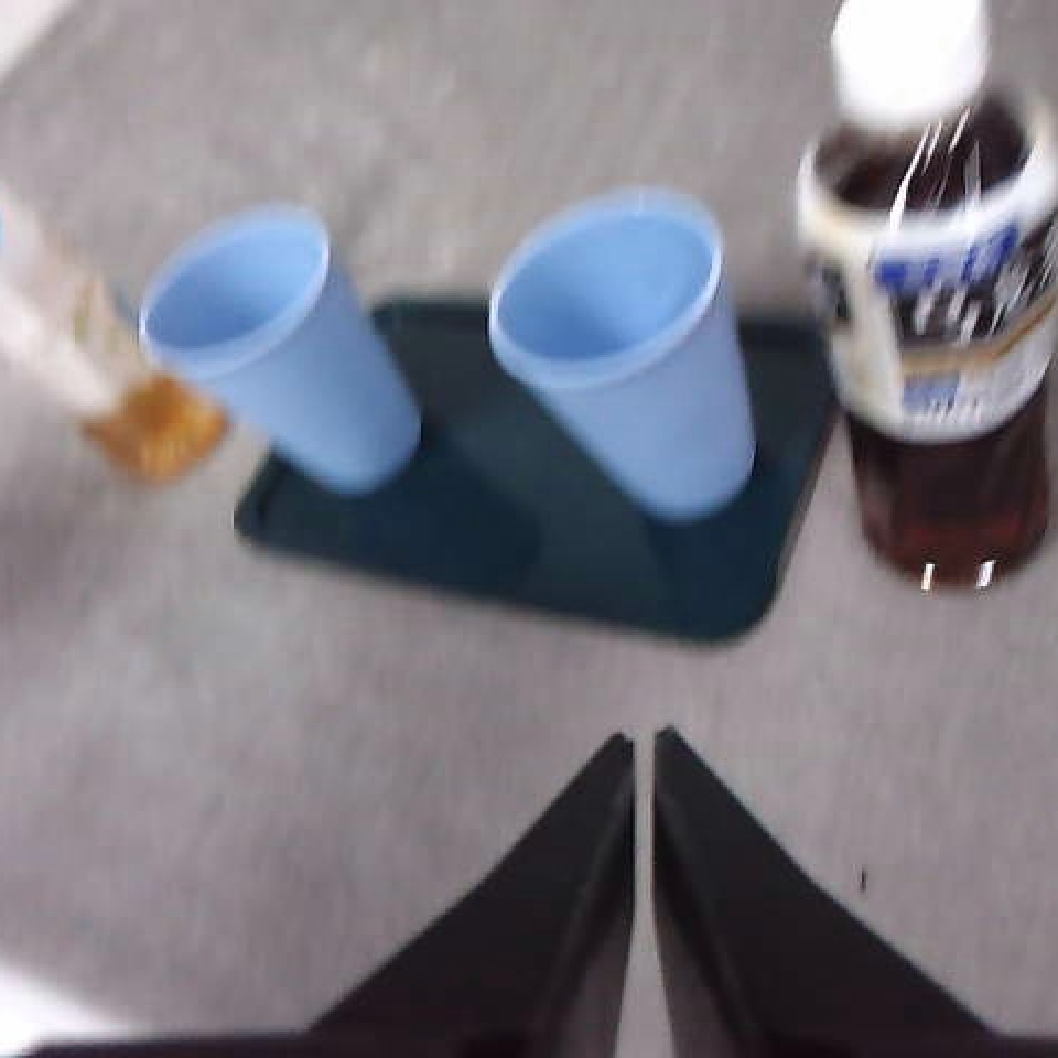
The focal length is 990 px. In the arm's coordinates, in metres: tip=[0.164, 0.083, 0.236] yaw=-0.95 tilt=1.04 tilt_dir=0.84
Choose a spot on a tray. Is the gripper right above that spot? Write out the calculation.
Tray: pixel (501, 512)
Going straight down, the gripper lands at: (895, 1042)
Offset right in the image: about -0.135 m
Offset up in the image: about 0.208 m
Image right, in the arm's axes = (cos(yaw), sin(yaw)) = (cos(-0.95), sin(-0.95)) = (0.582, -0.813)
Image up, in the arm's axes = (-sin(yaw), cos(yaw)) = (0.813, 0.582)
Move = offset right * image right + offset up * image up = -0.135 * (0.582, -0.813) + 0.208 * (0.813, 0.582) = (0.091, 0.231) m
Goal = tip + move = (0.164, 0.083) + (0.091, 0.231) = (0.255, 0.314) m
Distance to move = sqrt(0.091^2 + 0.231^2) = 0.248 m
Lined up (within 0.02 m)? 0.248 >= 0.02, so no
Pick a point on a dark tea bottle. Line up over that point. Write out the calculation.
Dark tea bottle: pixel (933, 192)
Going straight down, the gripper lands at: (895, 1042)
Offset right in the image: about 0.054 m
Offset up in the image: about 0.146 m
Image right, in the arm's axes = (cos(yaw), sin(yaw)) = (cos(-0.95), sin(-0.95)) = (0.582, -0.813)
Image up, in the arm's axes = (-sin(yaw), cos(yaw)) = (0.813, 0.582)
Move = offset right * image right + offset up * image up = 0.054 * (0.582, -0.813) + 0.146 * (0.813, 0.582) = (0.150, 0.041) m
Goal = tip + move = (0.164, 0.083) + (0.150, 0.041) = (0.314, 0.124) m
Distance to move = sqrt(0.150^2 + 0.041^2) = 0.156 m
Lined up already (within 0.02 m)? 0.156 >= 0.02, so no
